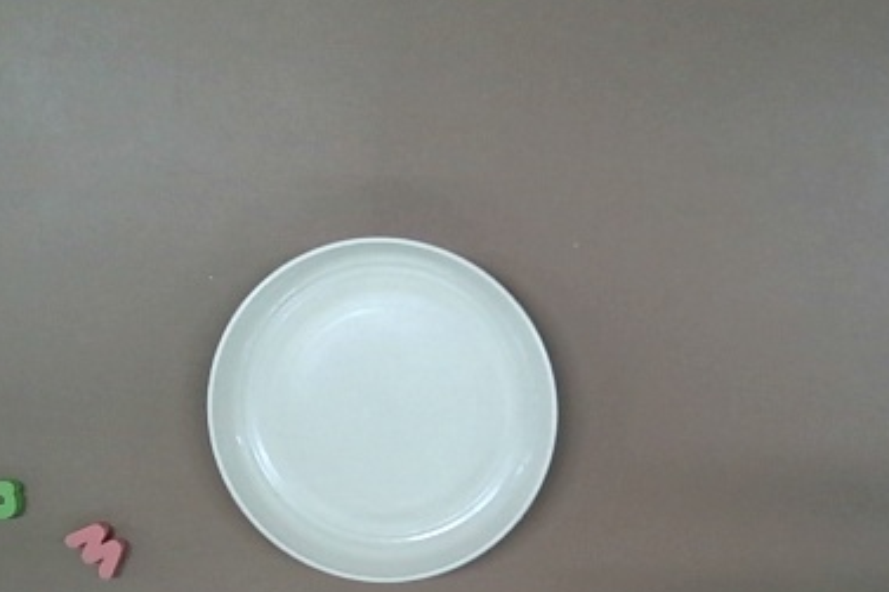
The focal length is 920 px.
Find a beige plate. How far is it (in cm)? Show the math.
Location: (383, 411)
Edges: (208, 411), (557, 411)
Size in pixels = 557 - 208 = 349 px
True size ≈ 19.8 cm
Depth = focal length · true size / size in pixels = 920 · 19.8 / 349 = 52.2 cm
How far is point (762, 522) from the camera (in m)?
0.545
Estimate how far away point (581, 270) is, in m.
0.525
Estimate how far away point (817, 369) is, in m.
0.530
